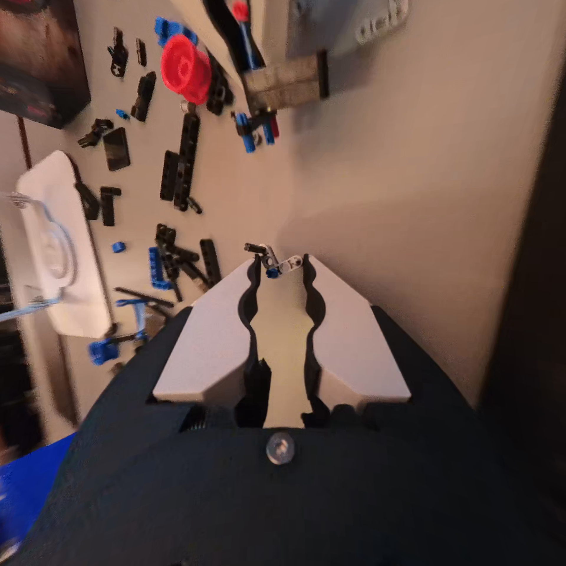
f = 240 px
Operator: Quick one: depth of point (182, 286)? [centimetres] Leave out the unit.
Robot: 22.0
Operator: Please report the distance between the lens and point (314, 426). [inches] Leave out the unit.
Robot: 7.0
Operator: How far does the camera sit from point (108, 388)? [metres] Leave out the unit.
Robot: 0.064
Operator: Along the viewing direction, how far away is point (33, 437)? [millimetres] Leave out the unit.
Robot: 1513
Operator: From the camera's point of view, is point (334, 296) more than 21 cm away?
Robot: no
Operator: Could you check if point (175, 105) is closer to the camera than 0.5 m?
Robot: yes
